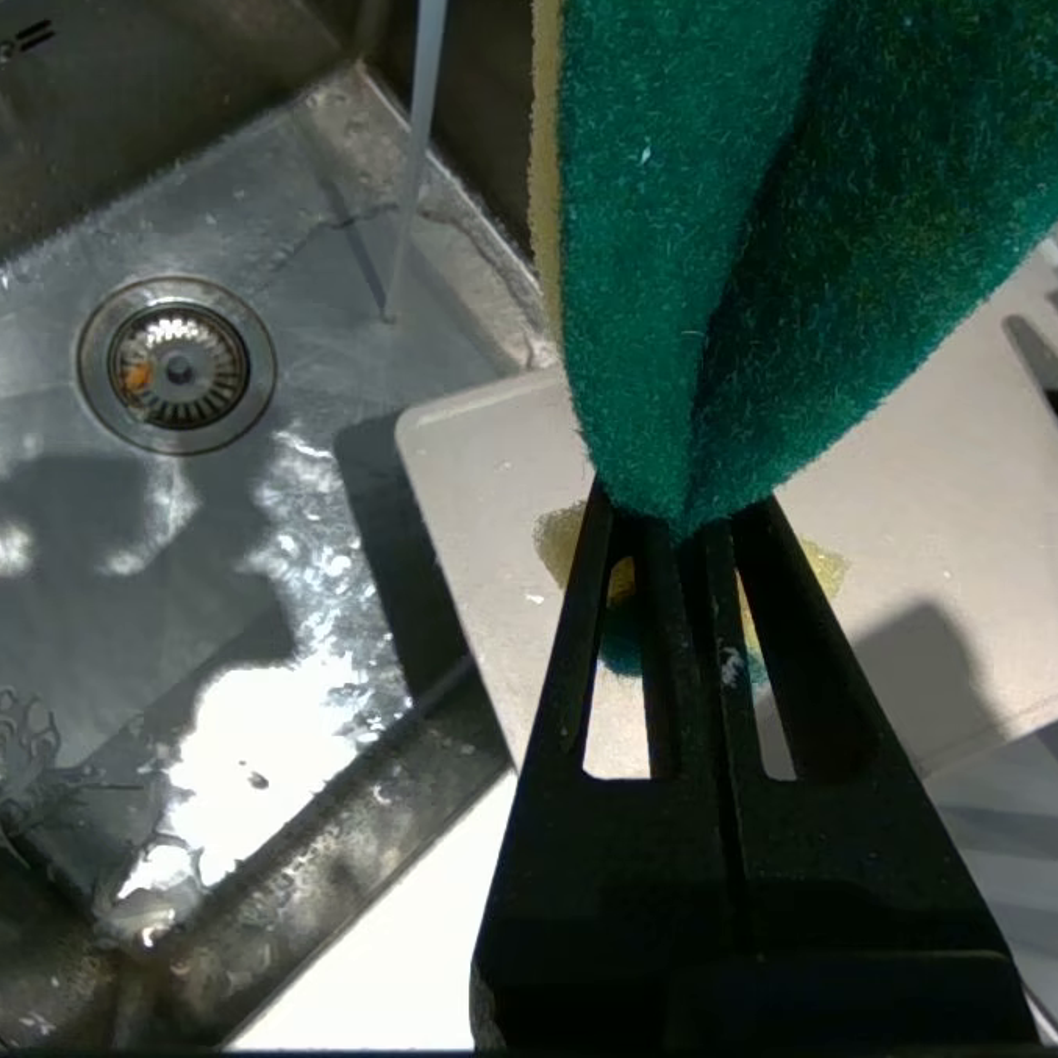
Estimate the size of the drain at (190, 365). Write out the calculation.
Physical span ≈ 11.2 cm
Endpoints: (80, 365), (274, 365)
Span in the image = 274 − 80 = 194 px
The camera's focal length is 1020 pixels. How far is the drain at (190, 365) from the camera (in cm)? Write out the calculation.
Distance = focal length × physical span / span in the image = 1020 × 11.2 / 194 = 58.9 cm
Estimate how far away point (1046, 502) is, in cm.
50.1
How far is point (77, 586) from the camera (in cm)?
58.2
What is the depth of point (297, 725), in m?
0.605
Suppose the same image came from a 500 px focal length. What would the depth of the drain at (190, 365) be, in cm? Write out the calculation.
Distance = focal length × physical span / span in the image = 500 × 11.2 / 194 = 28.9 cm
